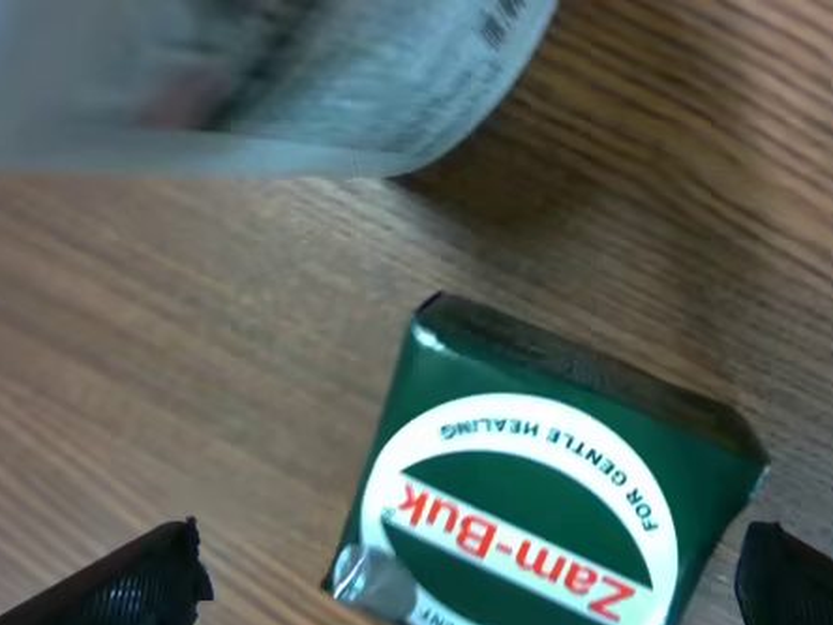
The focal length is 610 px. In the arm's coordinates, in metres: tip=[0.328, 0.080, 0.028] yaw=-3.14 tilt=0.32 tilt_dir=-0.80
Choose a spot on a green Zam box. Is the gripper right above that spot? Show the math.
Green Zam box: pixel (565, 475)
Spot straight below the gripper: (481, 520)
Error right in the image ≈ 0.014 m
Error up in the image ≈ 0.010 m
Image right, in the arm's axes = (cos(yaw), sin(yaw)) = (cos(-3.14), sin(-3.14)) = (-1.000, -0.002)
Image up, in the arm's axes = (-sin(yaw), cos(yaw)) = (0.002, -1.000)
Move = error right * image right + error up * image up = 0.014 * (-1.000, -0.002) + 0.010 * (0.002, -1.000) = (-0.014, -0.010) m
Target = tip + move = (0.328, 0.080) + (-0.014, -0.010) = (0.314, 0.070) m
Length of the move = sqrt((-0.014)^2 + (-0.010)^2) = 0.017 m
Lined up (within 0.02 m)? 0.017 < 0.02, so yes
